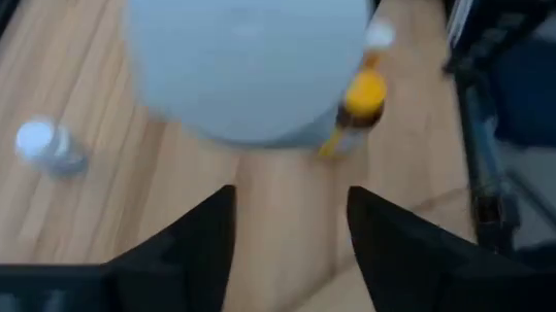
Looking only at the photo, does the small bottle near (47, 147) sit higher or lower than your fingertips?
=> In the photo, the small bottle near (47, 147) appears higher than the fingertips.
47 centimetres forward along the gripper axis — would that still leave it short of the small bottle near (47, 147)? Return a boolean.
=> false
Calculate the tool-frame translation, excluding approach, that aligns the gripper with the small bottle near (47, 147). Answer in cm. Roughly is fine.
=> The in-plane displacement from the gripper axis to the small bottle near (47, 147) amounts to 25 centimetres left and 7 centimetres down.
